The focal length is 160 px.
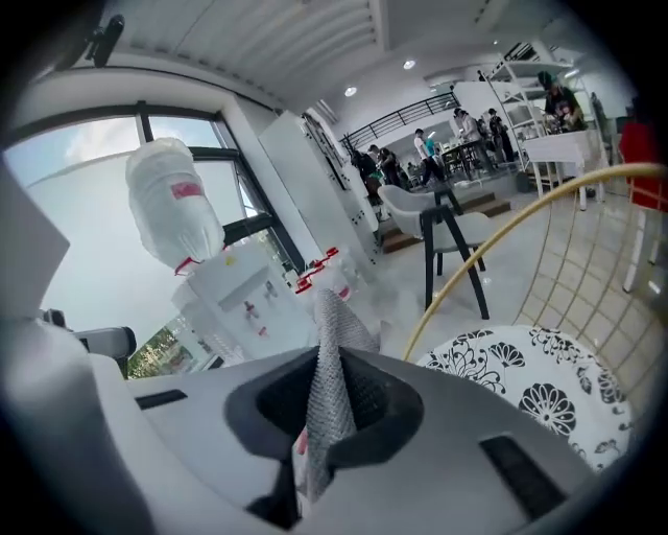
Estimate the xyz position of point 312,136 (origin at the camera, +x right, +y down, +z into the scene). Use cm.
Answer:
(-17.2, -134.0, 128.1)

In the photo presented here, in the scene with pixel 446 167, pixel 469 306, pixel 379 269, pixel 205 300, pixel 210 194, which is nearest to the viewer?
pixel 205 300

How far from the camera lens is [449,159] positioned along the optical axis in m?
2.95

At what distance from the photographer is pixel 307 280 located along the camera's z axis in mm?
1046

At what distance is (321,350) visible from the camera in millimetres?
96

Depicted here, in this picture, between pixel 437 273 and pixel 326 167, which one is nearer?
pixel 437 273

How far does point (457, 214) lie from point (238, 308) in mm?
1249

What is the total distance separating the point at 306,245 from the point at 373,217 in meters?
1.26

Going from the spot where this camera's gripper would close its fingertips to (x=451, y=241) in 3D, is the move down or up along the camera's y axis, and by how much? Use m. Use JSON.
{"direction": "up", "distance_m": 0.193}

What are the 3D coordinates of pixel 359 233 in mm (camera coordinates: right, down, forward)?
(292, -375, 1521)

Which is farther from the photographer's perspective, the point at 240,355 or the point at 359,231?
the point at 359,231

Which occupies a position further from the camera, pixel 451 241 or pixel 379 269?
pixel 379 269

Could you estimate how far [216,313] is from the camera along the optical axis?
0.35 metres

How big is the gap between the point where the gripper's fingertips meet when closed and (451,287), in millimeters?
285

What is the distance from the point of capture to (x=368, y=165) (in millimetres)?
2535

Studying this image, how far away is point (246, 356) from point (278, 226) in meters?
1.45

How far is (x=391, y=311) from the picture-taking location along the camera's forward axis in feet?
3.57

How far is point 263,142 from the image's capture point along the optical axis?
1231mm

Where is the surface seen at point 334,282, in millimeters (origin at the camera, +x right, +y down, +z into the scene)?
(34, 85, 1185)

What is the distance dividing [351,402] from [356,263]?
1.47m

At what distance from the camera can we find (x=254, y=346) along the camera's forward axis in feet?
1.41

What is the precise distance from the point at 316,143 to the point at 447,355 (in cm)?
182.1

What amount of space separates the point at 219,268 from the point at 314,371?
0.43 meters

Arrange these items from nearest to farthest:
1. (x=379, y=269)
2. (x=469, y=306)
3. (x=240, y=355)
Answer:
1. (x=240, y=355)
2. (x=469, y=306)
3. (x=379, y=269)

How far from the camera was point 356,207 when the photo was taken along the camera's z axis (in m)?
1.76

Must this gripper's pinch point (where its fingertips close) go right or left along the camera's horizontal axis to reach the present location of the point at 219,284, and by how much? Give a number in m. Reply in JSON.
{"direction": "left", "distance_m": 0.295}

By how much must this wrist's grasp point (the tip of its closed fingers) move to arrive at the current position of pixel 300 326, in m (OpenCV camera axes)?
(-0.113, 0.169, 0.504)
